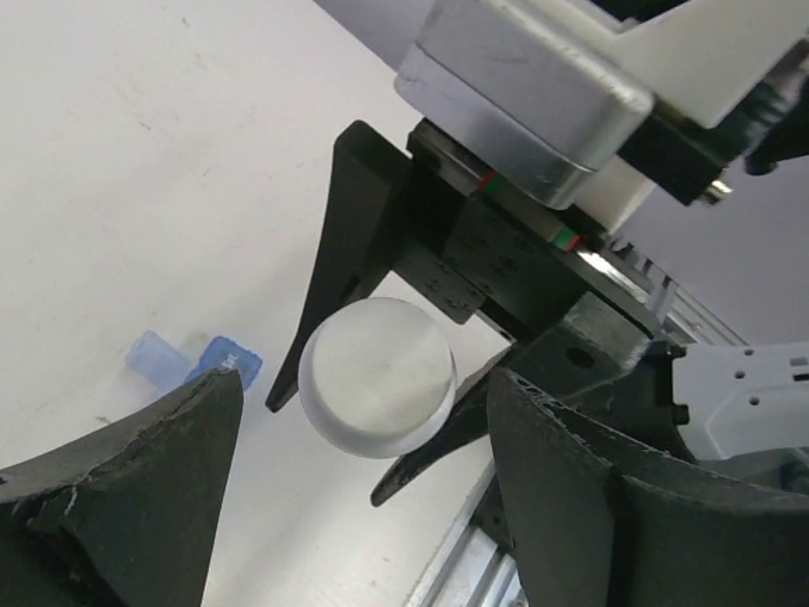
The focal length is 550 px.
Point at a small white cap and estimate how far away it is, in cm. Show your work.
Position in the image: (377, 373)
Edges: (342, 309), (412, 449)
Apparent size = √((412 - 342)² + (449 - 309)²) = 157 px
Actual size ≈ 4.4 cm
Depth = focal length · actual size / apparent size = 550 · 4.4 / 157 = 15.4 cm
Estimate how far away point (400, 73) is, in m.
0.105
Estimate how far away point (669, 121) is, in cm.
9.3
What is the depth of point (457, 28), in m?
0.094
